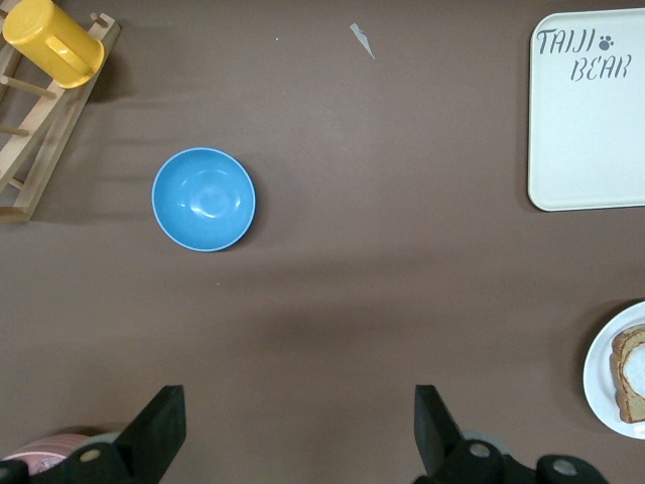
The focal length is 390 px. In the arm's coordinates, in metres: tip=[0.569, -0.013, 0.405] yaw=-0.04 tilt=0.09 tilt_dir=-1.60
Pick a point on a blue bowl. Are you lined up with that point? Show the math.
Blue bowl: pixel (203, 191)
Going straight down, the gripper lands at: (318, 238)
Gap right in the image ≈ -0.158 m
Gap up in the image ≈ 0.073 m
Image right, in the arm's axes = (cos(yaw), sin(yaw)) = (cos(-0.04), sin(-0.04)) = (0.999, -0.040)
Image up, in the arm's axes = (-sin(yaw), cos(yaw)) = (0.040, 0.999)
Move = gap right × image right + gap up × image up = -0.158 × (0.999, -0.040) + 0.073 × (0.040, 0.999) = (-0.155, 0.079) m
New position = tip + move = (0.569, -0.013) + (-0.155, 0.079) = (0.414, 0.066) m
Length of the move = √((-0.155)² + 0.079²) = 0.174 m
Lined up (within 0.02 m)? 0.174 ≥ 0.02, so no
